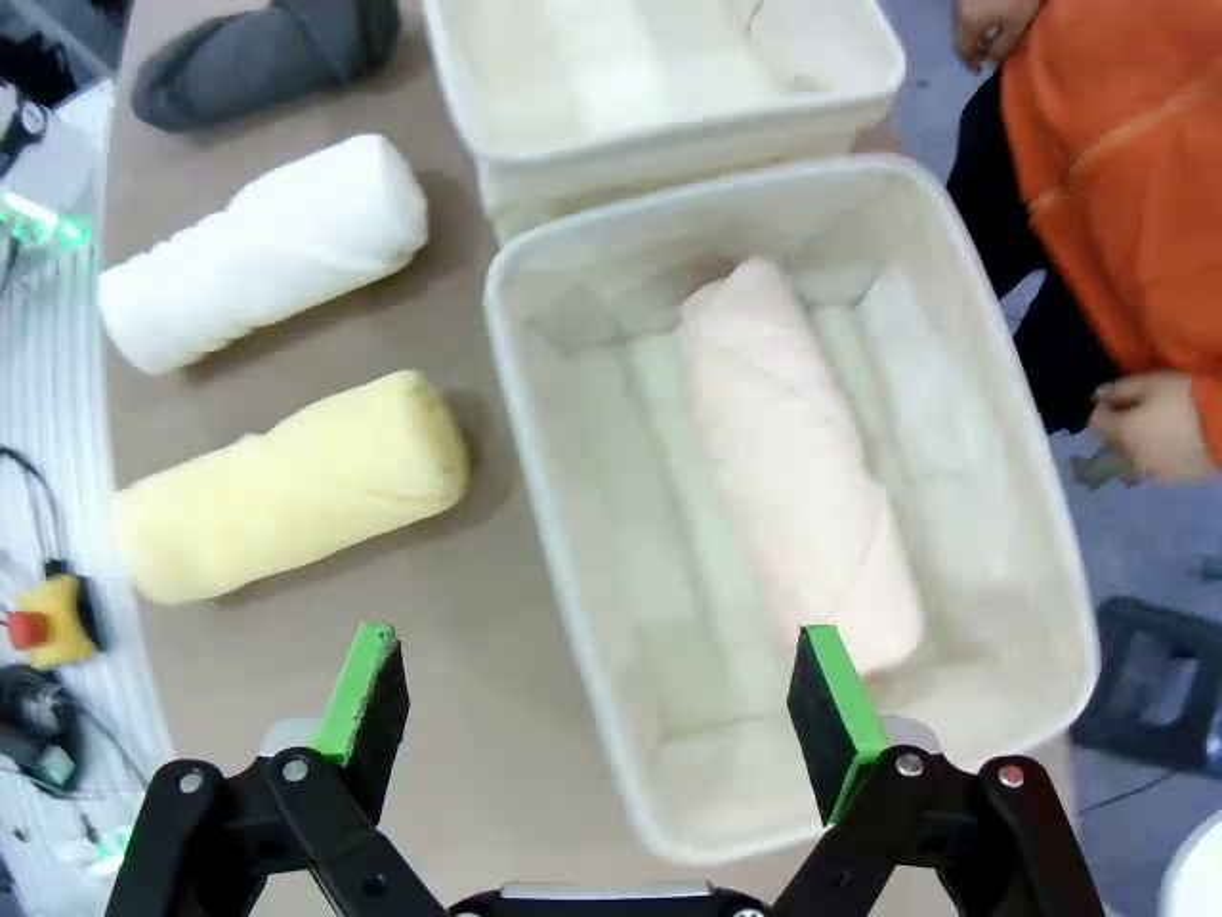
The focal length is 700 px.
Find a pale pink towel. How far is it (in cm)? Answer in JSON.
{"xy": [812, 514], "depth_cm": 32.3}
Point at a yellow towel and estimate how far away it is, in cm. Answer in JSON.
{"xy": [367, 463], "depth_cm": 33.1}
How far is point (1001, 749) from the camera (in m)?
0.250
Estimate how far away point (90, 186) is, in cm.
58.9
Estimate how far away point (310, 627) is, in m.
0.393
